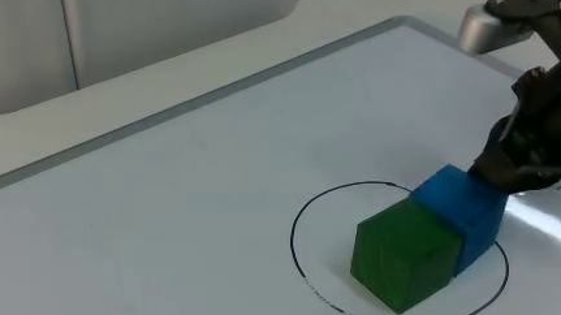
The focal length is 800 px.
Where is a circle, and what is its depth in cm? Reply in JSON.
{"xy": [324, 225], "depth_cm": 59.8}
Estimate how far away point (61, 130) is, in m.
0.718
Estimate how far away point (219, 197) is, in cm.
62.9
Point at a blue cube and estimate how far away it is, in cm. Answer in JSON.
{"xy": [460, 198], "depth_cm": 53.5}
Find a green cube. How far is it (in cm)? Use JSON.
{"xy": [405, 257], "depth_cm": 49.8}
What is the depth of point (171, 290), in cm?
55.2
